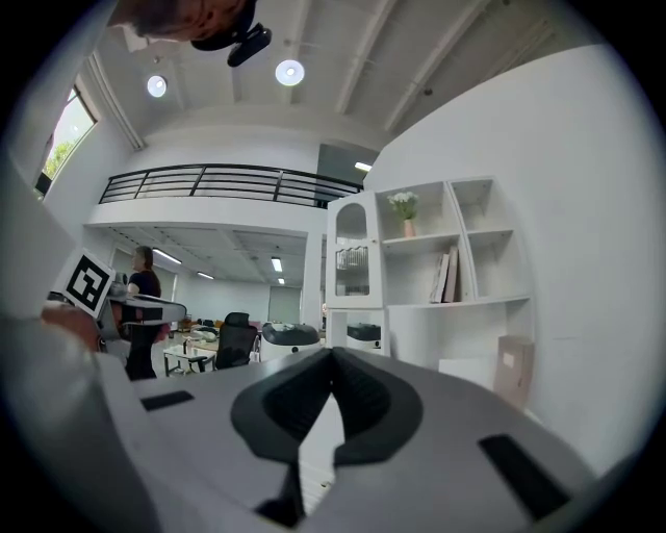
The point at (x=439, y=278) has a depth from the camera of 66.5 cm.
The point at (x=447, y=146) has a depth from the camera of 100.8 cm.
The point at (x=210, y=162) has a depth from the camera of 222.7 cm.
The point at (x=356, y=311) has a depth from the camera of 75.2 cm.
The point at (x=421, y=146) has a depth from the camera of 134.5 cm.
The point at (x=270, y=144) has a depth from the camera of 272.6 cm.
